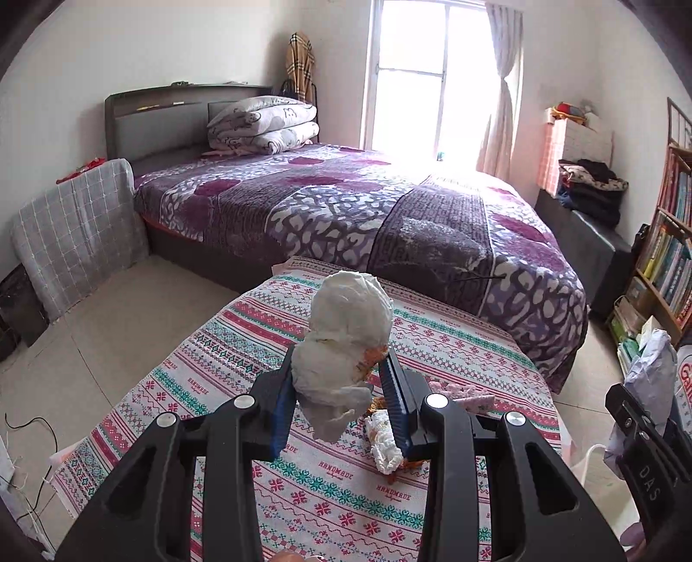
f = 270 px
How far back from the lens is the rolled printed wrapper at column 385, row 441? It's roughly 24.2cm from the lens.
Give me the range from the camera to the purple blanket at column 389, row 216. 60.8cm, roughly.
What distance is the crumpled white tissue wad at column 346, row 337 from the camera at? I'd estimate 9.6cm.
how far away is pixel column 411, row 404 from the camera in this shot About 7.6cm from the camera.
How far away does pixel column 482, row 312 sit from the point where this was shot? Looks like 49.9cm.
